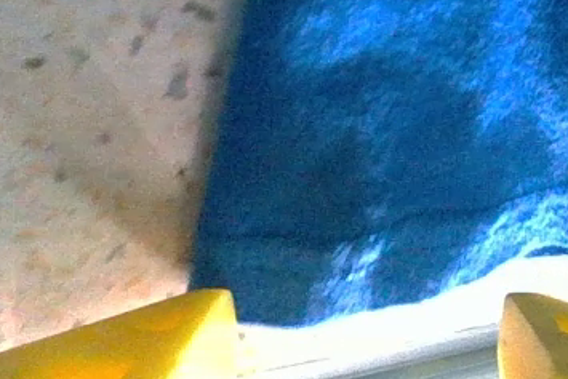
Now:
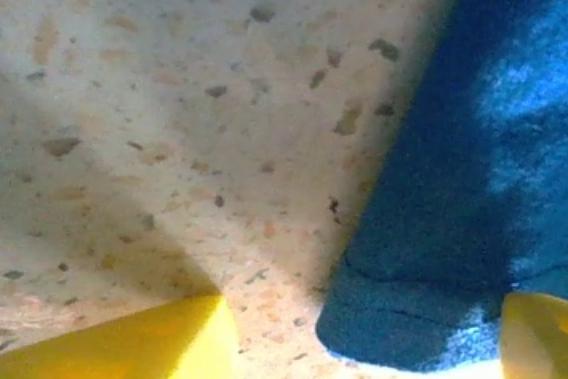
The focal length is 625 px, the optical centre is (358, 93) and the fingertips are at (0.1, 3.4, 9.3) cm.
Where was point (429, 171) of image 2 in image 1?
[265, 129]
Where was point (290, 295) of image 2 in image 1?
[156, 267]
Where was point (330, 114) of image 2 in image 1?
[157, 79]
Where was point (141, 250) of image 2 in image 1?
out of view
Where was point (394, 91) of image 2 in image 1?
[218, 52]
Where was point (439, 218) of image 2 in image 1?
[281, 174]
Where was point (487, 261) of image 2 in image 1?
[337, 213]
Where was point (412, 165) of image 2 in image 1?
[248, 124]
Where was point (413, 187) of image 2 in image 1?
[252, 147]
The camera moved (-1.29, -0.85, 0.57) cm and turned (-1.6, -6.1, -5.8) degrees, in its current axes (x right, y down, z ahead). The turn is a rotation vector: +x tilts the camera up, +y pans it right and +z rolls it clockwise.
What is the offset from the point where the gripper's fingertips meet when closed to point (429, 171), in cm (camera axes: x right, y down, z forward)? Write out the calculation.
In image 1: (265, 129)
Lens distortion: small
Corrected for the turn = (265, 129) rotated by (1.6, 6.1, 5.8) degrees = (330, 105)
Disparity in x = 330 − 429 = -99 px
Pixels from centre = 330 − 358 = -28 px
Depth = (focal length × move right − pixels from centre × move ahead) ÷ disparity = (625 × (-1.29) − (-28) × 0.57) ÷ (-99) = (-806.25 − (-15.96)) ÷ (-99) = -790.29 ÷ (-99) = 8.0 cm
Right of the camera = (x − centre x) × depth ÷ focal length = (429 − 358) × 8.0 ÷ 625 = 0.9 cm
Down from the camera = (y − centre y) × depth ÷ focal length = (171 − 93) × 8.0 ÷ 625 = 1.0 cm
From the fingertips = (right, down, depth) − fingertips = (0.9, 1.0, 8.0) − (0.1, 3.4, 9.3) = (0.8, -2.4, -1.3) cm
Between the fingers? no
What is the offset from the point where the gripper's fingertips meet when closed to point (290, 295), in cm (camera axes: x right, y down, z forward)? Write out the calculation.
In image 1: (156, 267)
Lens distortion: small
Corrected for the turn = (156, 267) rotated by (1.6, 6.1, 5.8) degrees = (213, 226)
Disparity in x = 213 − 290 = -77 px
Pixels from centre = 213 − 358 = -145 px
Depth = (focal length × move right − pixels from centre × move ahead) ÷ disparity = (625 × (-1.29) − (-145) × 0.57) ÷ (-77) = (-806.25 − (-82.65)) ÷ (-77) = -723.6 ÷ (-77) = 9.4 cm
Right of the camera = (x − centre x) × depth ÷ focal length = (290 − 358) × 9.4 ÷ 625 = -1.0 cm
Down from the camera = (y − centre y) × depth ÷ focal length = (295 − 93) × 9.4 ÷ 625 = 3.0 cm
From the fingertips = (right, down, depth) − fingertips = (-1.0, 3.0, 9.4) − (0.1, 3.4, 9.3) = (-1.1, -0.4, 0.1) cm
Between the fingers? yes
